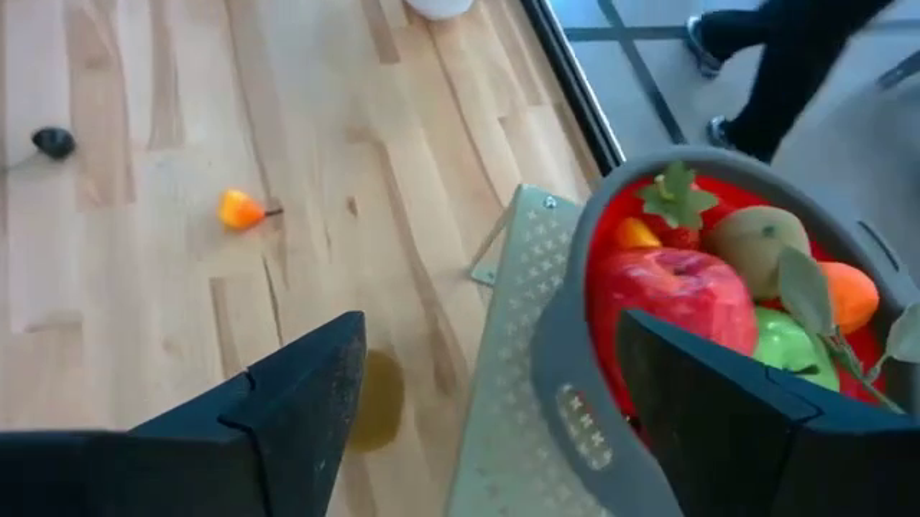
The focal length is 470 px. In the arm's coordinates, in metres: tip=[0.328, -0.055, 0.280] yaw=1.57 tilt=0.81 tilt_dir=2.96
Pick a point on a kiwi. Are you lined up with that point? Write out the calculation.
Kiwi: pixel (377, 398)
Going straight down, the gripper lands at: (401, 430)
Error right in the image: about -0.021 m
Error up in the image: about 0.020 m
Image right, in the arm's axes = (cos(yaw), sin(yaw)) = (cos(1.57), sin(1.57)) = (0.001, 1.000)
Image up, in the arm's axes = (-sin(yaw), cos(yaw)) = (-1.000, 0.001)
Move = error right * image right + error up * image up = -0.021 * (0.001, 1.000) + 0.020 * (-1.000, 0.001) = (-0.020, -0.021) m
Goal = tip + move = (0.328, -0.055) + (-0.020, -0.021) = (0.308, -0.076) m
Length of the move = sqrt((-0.020)^2 + (-0.021)^2) = 0.029 m
Lined up (within 0.02 m)? 0.029 >= 0.02, so no
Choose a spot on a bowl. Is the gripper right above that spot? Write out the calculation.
Bowl: pixel (719, 287)
Going straight down, the gripper lands at: (401, 430)
Error right in the image: about 0.108 m
Error up in the image: about 0.039 m
Image right, in the arm's axes = (cos(yaw), sin(yaw)) = (cos(1.57), sin(1.57)) = (0.001, 1.000)
Image up, in the arm's axes = (-sin(yaw), cos(yaw)) = (-1.000, 0.001)
Move = error right * image right + error up * image up = 0.108 * (0.001, 1.000) + 0.039 * (-1.000, 0.001) = (-0.039, 0.108) m
Goal = tip + move = (0.328, -0.055) + (-0.039, 0.108) = (0.289, 0.053) m
Length of the move = sqrt((-0.039)^2 + 0.108^2) = 0.115 m
Lined up (within 0.02 m)? 0.115 >= 0.02, so no
